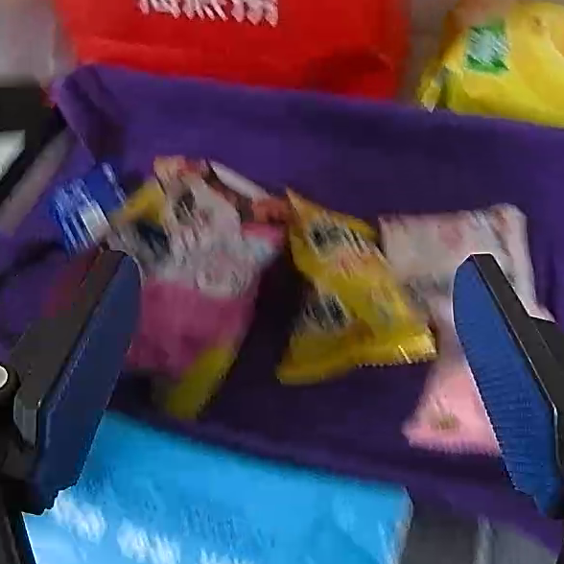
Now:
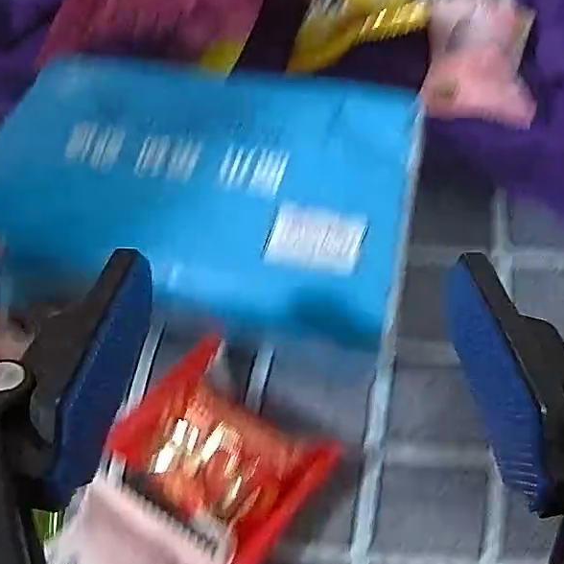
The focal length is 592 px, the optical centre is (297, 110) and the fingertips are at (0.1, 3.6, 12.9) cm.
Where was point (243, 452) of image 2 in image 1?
out of view
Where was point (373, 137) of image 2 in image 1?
[355, 547]
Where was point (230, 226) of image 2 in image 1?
out of view
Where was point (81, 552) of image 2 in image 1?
out of view
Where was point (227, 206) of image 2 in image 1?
out of view
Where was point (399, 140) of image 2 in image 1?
[383, 543]
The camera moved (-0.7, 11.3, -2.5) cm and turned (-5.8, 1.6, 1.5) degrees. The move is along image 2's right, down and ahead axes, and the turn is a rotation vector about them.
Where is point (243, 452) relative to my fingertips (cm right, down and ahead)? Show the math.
Match in image 1: out of view, so can't triangulate
Depth ≈ 15.8 cm
Right of the camera ≈ -1.7 cm
Down from the camera ≈ 10.4 cm
From the fingertips = (right, down, depth) - fingertips = (-1.7, 10.4, 15.8) - (0.1, 3.6, 12.9) = (-1.8, 6.8, 2.9) cm
Between the fingers? no
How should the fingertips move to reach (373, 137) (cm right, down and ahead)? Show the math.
Match in image 1: (355, 547)
Lens distortion: too large to triangulate
Depth ≈ 18.9 cm
Right of the camera = (x - centre x) · depth / focal length = (373 - 297) · 18.9 / 592 = 2.4 cm
Down from the camera = (y - centre y) · depth / focal length = (137 - 110) · 18.9 / 592 = 0.9 cm
From the fingertips = (right, down, depth) - fingertips = (2.4, 0.9, 18.9) - (0.1, 3.6, 12.9) = (2.3, -2.7, 6.0) cm
Between the fingers? no
